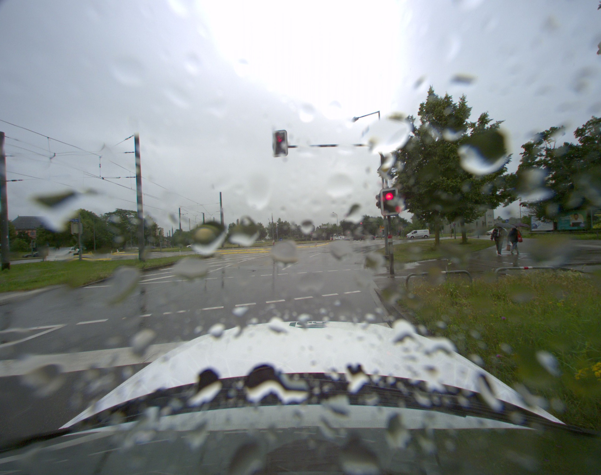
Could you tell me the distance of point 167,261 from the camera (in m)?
12.9

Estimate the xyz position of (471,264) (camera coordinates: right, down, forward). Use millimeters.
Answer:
(6983, 1175, 9424)

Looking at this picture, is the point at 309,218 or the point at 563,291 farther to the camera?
the point at 309,218

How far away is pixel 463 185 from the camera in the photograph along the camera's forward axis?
14.1 metres

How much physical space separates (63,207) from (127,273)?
68.2 metres

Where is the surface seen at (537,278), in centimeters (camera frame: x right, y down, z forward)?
(491, 88, 475)

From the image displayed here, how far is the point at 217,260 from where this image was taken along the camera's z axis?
1567 cm

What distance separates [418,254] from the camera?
602 inches

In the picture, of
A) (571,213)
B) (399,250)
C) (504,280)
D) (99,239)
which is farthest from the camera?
(99,239)

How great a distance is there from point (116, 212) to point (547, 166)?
343ft

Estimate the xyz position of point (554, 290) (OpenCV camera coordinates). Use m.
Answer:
(4.38, 0.94, 3.95)

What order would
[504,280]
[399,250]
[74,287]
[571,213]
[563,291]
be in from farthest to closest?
[571,213], [399,250], [74,287], [504,280], [563,291]

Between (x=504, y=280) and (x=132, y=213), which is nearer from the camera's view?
(x=504, y=280)

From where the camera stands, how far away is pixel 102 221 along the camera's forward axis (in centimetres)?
7910

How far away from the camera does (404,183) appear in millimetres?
15731

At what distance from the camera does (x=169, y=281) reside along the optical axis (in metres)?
8.14

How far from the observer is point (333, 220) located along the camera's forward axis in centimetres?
4540

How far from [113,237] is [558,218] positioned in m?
98.2

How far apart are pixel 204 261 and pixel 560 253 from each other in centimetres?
1917

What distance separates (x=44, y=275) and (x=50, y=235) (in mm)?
60597

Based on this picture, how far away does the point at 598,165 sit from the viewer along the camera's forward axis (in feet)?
101

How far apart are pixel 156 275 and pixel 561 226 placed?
5126 centimetres
